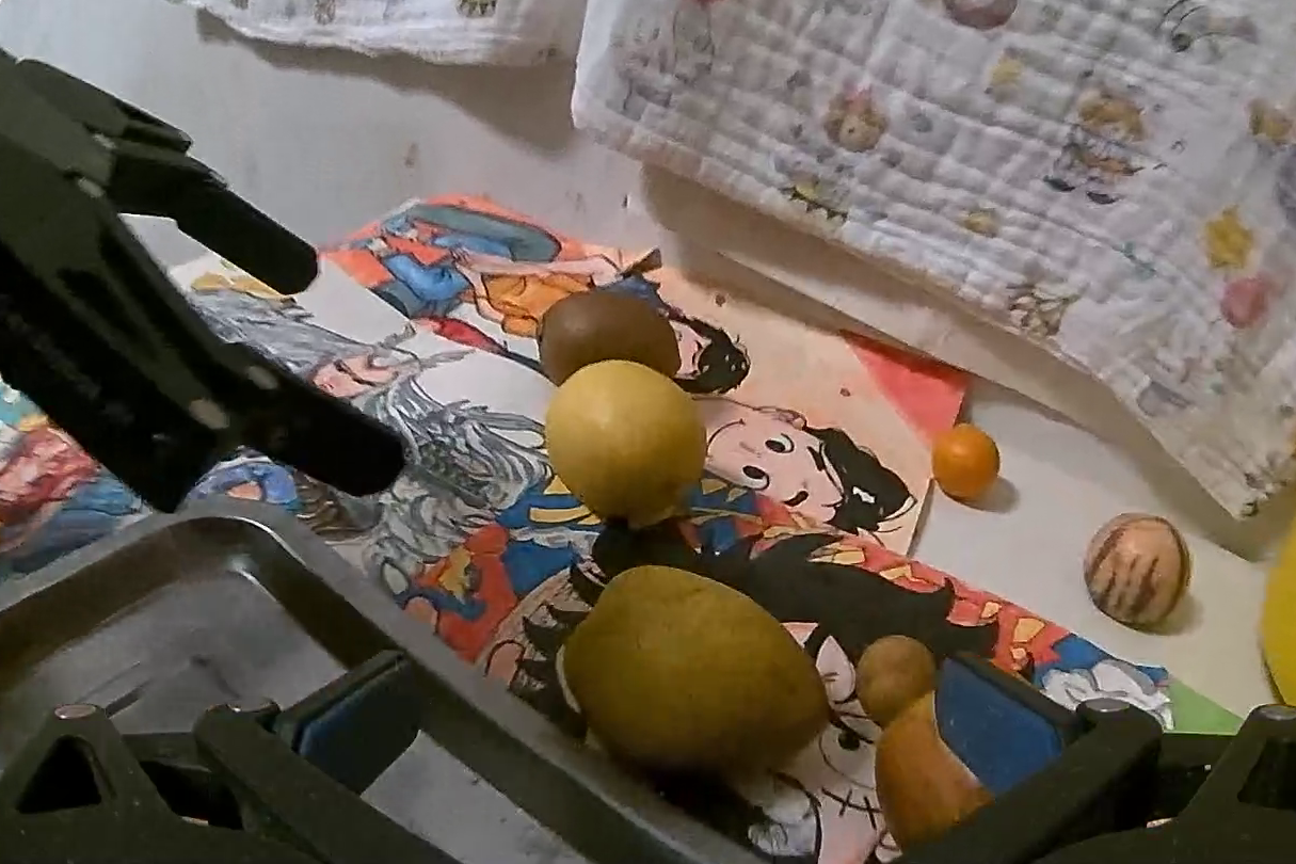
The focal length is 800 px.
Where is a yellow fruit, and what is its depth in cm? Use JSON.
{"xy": [683, 676], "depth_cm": 19.0}
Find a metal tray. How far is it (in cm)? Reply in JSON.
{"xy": [209, 605], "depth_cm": 21.6}
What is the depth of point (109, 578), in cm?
20.2
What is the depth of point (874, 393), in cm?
42.6
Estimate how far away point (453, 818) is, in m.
0.18
